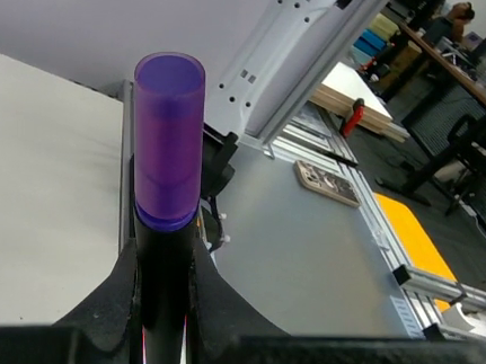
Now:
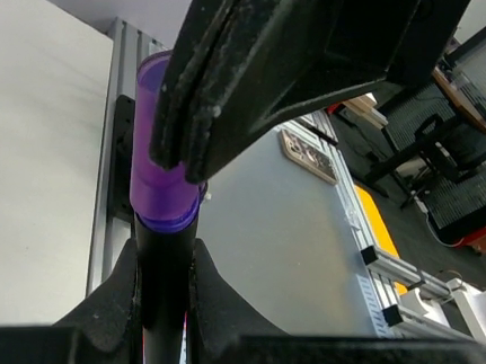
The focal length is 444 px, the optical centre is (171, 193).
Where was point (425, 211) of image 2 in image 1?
[473, 214]
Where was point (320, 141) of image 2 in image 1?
[339, 165]
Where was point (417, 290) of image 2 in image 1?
[459, 304]
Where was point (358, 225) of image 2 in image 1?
[387, 245]
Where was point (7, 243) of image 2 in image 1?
[39, 309]
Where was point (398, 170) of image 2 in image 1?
[437, 176]
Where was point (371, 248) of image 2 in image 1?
[403, 267]
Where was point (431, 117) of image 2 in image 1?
[462, 118]
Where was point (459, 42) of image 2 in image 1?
[481, 37]
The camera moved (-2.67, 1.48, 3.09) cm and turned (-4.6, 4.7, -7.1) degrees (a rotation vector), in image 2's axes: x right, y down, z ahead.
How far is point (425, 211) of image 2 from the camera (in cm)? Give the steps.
In image 1: (473, 214)
Lens distortion: too large to triangulate
Estimated depth ≈ 415.8 cm
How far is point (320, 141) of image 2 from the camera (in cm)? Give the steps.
In image 1: (339, 165)
Lens distortion: small
Corrected for the turn = (339, 165) rotated by (4.6, -4.7, 7.1) degrees = (304, 149)
Disparity in x = 304 - 320 = -16 px
Pixels from centre = 304 - 171 = 133 px
Depth = (focal length · move right - pixels from centre · move ahead) / disparity = (444 · (-2.67) - 133 · 3.09) / (-16) = (-1185.48 - 410.97) / (-16) = -1596.45 / (-16) = 99.8 cm
